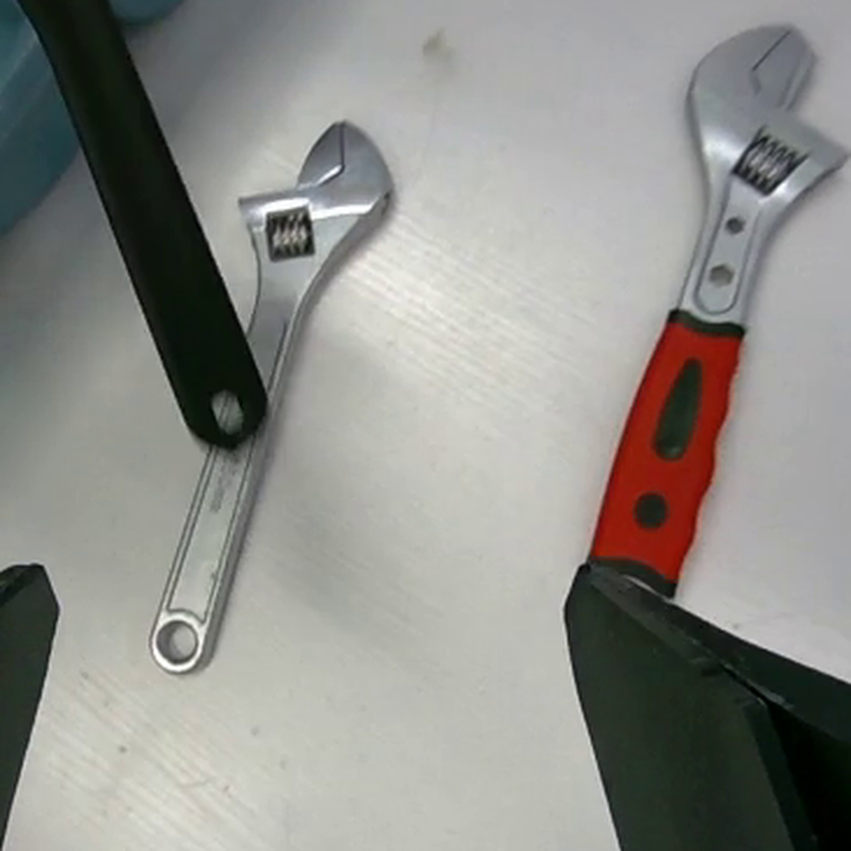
If the red-handled wrench at pixel (680, 405) and the black handle at pixel (136, 196) were both pushed rightward across the camera's view, which of the black handle at pixel (136, 196) or the red-handled wrench at pixel (680, 405) would be in the lead?
A) the black handle
B) the red-handled wrench
Answer:
B
If the wrist camera were aimed at the black handle at pixel (136, 196), which way should it pan to aim at the red-handled wrench at pixel (680, 405), left or right?
A) right
B) left
Answer:
A
